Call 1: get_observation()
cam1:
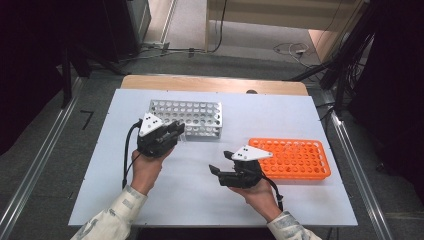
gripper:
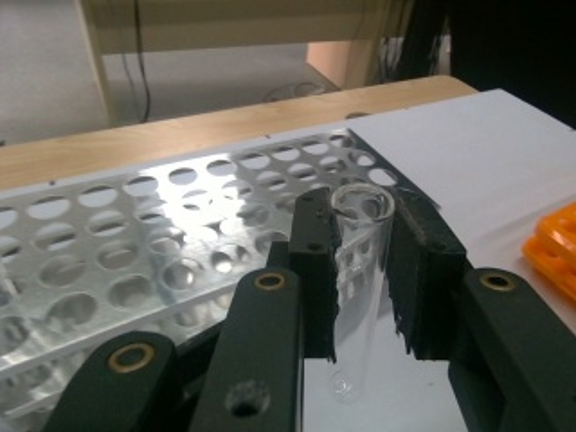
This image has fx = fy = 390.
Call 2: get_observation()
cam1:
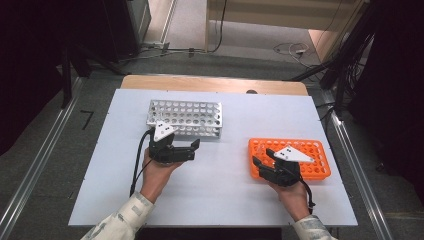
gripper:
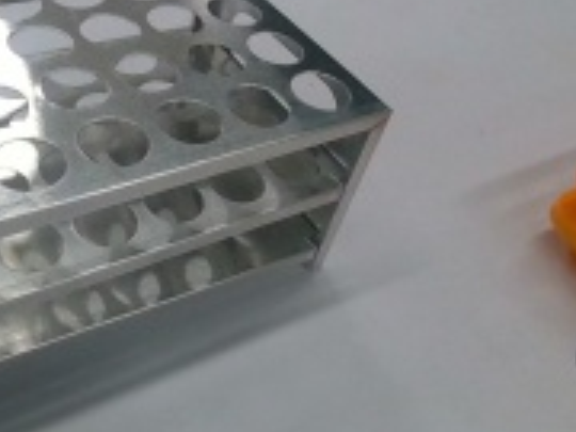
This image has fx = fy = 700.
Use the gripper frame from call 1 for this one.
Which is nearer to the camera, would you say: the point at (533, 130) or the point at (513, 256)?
Closer: the point at (513, 256)
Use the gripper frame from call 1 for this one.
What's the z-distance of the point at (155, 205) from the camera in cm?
About 21.9 cm.
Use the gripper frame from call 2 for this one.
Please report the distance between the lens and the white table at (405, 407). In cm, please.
The camera is 23.2 cm from the white table at (405, 407).
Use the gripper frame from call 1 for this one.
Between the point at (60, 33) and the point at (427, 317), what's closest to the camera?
Pretty sure it's the point at (427, 317).
